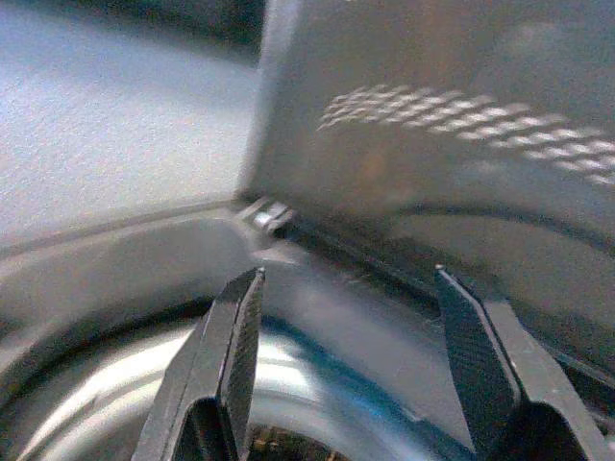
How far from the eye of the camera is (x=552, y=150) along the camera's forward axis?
231 mm

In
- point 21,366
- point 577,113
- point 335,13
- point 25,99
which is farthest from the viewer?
point 25,99

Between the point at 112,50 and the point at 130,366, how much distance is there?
32.5 centimetres

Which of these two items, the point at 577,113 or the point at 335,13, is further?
the point at 335,13

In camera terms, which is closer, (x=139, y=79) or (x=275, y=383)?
(x=275, y=383)

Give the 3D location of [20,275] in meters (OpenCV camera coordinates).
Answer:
(-0.195, 0.034, 0.263)

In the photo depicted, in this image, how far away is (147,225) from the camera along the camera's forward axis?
0.348m

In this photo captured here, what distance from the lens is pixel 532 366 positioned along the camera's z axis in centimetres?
7.1

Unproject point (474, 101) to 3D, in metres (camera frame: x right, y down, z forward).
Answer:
(0.108, -0.081, 0.253)

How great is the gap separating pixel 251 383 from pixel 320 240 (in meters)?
0.270

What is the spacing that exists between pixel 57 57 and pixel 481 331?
455mm

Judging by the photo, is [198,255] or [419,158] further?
[198,255]

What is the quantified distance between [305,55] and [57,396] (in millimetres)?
330

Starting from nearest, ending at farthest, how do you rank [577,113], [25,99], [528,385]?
[528,385]
[577,113]
[25,99]

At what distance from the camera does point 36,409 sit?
0.269 metres

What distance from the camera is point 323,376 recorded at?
0.358m

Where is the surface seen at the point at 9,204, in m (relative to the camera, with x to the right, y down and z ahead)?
(-0.308, -0.022, 0.400)

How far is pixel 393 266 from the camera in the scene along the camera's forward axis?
1.050 ft

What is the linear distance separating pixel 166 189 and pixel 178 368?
1.610ft

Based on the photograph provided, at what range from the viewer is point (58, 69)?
388 mm

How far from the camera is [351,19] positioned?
309mm

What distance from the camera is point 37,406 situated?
27.0cm

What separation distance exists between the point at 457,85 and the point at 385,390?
23.1cm
